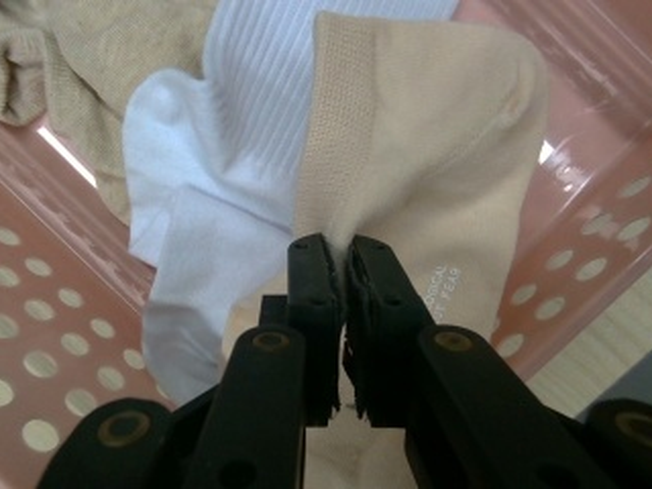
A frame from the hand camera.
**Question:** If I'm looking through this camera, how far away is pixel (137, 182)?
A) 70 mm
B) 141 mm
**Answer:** B

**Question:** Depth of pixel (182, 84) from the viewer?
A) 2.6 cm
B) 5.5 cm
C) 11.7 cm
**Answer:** C

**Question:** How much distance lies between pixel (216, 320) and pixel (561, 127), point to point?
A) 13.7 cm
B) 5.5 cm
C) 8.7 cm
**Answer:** A

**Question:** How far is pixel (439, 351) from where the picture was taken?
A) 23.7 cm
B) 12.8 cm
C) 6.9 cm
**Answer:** C

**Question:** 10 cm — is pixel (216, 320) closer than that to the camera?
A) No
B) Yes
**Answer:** A

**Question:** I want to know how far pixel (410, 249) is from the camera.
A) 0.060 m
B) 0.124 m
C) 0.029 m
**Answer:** B

